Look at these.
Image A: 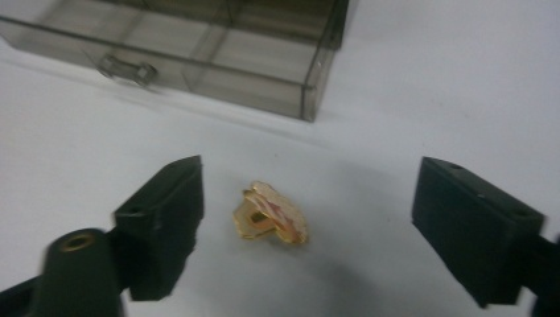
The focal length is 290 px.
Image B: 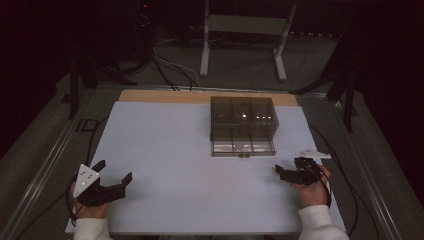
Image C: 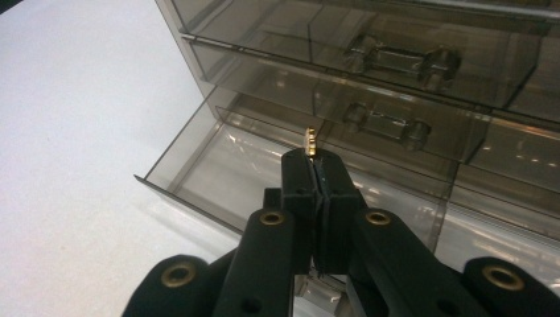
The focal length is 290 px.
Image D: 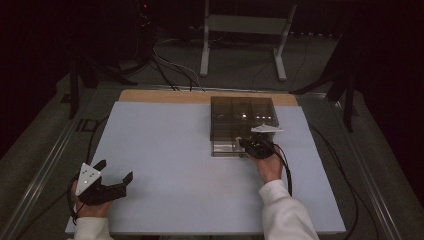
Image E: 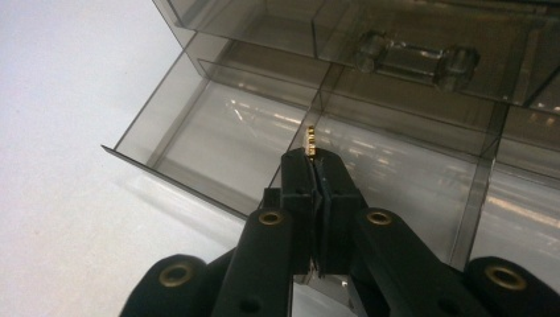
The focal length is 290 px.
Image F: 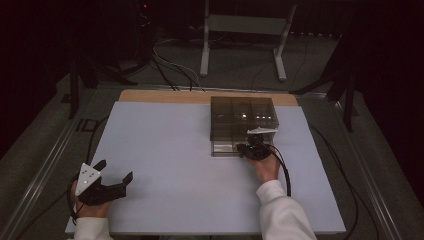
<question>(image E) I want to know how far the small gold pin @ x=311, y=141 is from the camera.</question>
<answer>0.109 m</answer>
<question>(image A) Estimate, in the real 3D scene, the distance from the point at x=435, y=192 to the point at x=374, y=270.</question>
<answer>0.059 m</answer>
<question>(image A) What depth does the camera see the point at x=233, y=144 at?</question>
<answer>0.162 m</answer>
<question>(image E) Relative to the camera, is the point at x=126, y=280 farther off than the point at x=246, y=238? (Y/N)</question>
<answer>Y</answer>
